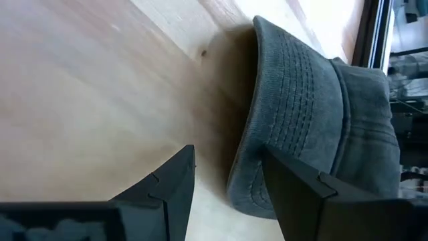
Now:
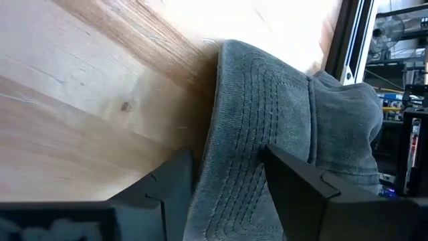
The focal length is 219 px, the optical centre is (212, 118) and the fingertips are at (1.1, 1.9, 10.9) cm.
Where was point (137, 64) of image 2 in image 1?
[212, 23]
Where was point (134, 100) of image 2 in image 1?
[210, 51]
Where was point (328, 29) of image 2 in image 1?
[349, 37]
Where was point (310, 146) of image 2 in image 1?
[343, 108]
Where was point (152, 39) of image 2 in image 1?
[223, 9]
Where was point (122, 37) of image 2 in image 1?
[205, 2]
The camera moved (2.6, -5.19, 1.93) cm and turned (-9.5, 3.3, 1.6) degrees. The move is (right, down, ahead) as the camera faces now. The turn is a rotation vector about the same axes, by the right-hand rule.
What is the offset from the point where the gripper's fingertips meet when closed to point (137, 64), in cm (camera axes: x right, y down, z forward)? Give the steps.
In image 1: (212, 23)
Lens distortion: small
Without the rotation = (212, 23) rotated by (9.5, -3.3, -1.6) degrees = (195, -24)
Shift in y = -24 - 64 = -88 px
Pixels from centre = -24 - 118 = -142 px
Depth = (focal length · move down - pixels from centre · move ahead) / shift = (219 · (-5.19) - (-142) · 1.93) / (-88) = (-1136.61 - (-274.06)) / (-88) = -862.55 / (-88) = 9.8 cm
Right of the camera = (x - centre x) · depth / focal length = (137 - 212) · 9.8 / 219 = -3.4 cm
Down from the camera = (y - centre y) · depth / focal length = (64 - 118) · 9.8 / 219 = -2.4 cm
Offset = (right, down, depth) - fingertips = (-3.4, -2.4, 9.8) - (1.1, 1.9, 10.9) = (-4.5, -4.3, -1.1) cm
Between the fingers? no
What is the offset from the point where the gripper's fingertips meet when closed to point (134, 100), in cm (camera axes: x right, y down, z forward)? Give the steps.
In image 1: (210, 51)
Lens distortion: small
Without the rotation = (210, 51) rotated by (9.5, -3.3, -1.6) degrees = (194, 9)
Shift in y = 9 - 100 = -91 px
Pixels from centre = 9 - 118 = -109 px
Depth = (focal length · move down - pixels from centre · move ahead) / shift = (219 · (-5.19) - (-109) · 1.93) / (-91) = (-1136.61 - (-210.37)) / (-91) = -926.24 / (-91) = 10.2 cm
Right of the camera = (x - centre x) · depth / focal length = (134 - 212) · 10.2 / 219 = -3.6 cm
Down from the camera = (y - centre y) · depth / focal length = (100 - 118) · 10.2 / 219 = -0.8 cm
Offset = (right, down, depth) - fingertips = (-3.6, -0.8, 10.2) - (1.1, 1.9, 10.9) = (-4.7, -2.7, -0.7) cm
Between the fingers? no
